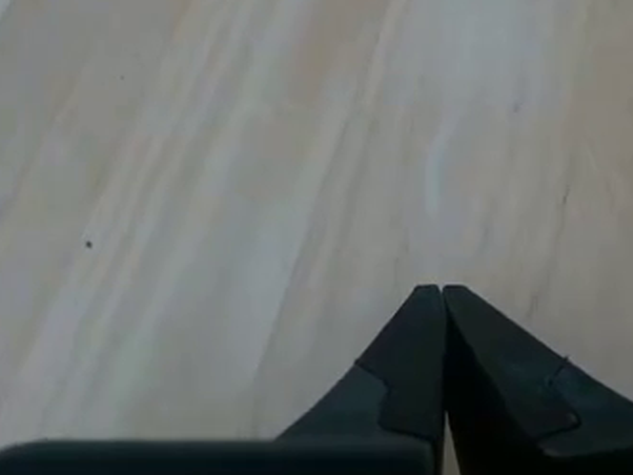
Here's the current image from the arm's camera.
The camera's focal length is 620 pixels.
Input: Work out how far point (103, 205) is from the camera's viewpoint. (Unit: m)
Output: 0.133 metres
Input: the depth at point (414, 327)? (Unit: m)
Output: 0.086 metres
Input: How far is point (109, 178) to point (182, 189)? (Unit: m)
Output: 0.017 metres
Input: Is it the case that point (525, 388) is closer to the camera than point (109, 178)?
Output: yes
